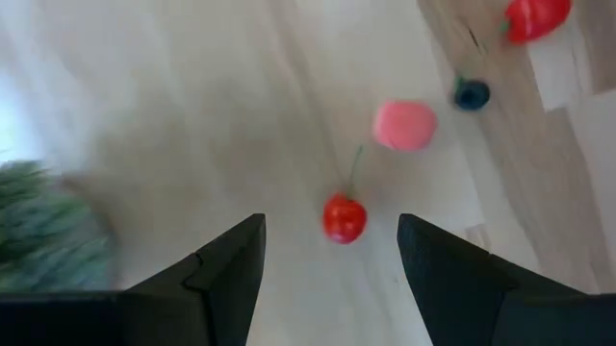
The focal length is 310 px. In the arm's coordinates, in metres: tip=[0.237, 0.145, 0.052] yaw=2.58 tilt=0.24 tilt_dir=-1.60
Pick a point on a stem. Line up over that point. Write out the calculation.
Stem: at (354, 169)
Spot straight below the gripper: (343, 196)
Gap right in the picture ~ 0.006 m
Gap up in the picture ~ 0.013 m
Picture right, in the arm's axes = (cos(yaw), sin(yaw)) = (cos(2.58), sin(2.58)) = (-0.846, 0.533)
Picture up, in the arm's axes = (-sin(yaw), cos(yaw)) = (-0.533, -0.846)
Move = gap right * picture right + gap up * picture up = 0.006 * (-0.846, 0.533) + 0.013 * (-0.533, -0.846) = (-0.012, -0.008) m
New position = tip + move = (0.237, 0.145) + (-0.012, -0.008) = (0.225, 0.137) m
Distance to move = sqrt((-0.012)**2 + (-0.008)**2) = 0.014 m
Already lined up (within 0.02 m)? 0.014 < 0.02, so yes
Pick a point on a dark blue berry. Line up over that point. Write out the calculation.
Dark blue berry: at (471, 93)
Spot straight below the gripper: (343, 196)
Gap right in the picture ~ 0.062 m
Gap up in the picture ~ 0.052 m
Picture right, in the arm's axes = (cos(yaw), sin(yaw)) = (cos(2.58), sin(2.58)) = (-0.846, 0.533)
Picture up, in the arm's axes = (-sin(yaw), cos(yaw)) = (-0.533, -0.846)
Move = gap right * picture right + gap up * picture up = 0.062 * (-0.846, 0.533) + 0.052 * (-0.533, -0.846) = (-0.080, -0.011) m
New position = tip + move = (0.237, 0.145) + (-0.080, -0.011) = (0.157, 0.134) m
Distance to move = sqrt((-0.080)**2 + (-0.011)**2) = 0.081 m
Already lined up (within 0.02 m)? 0.081 >= 0.02, so no
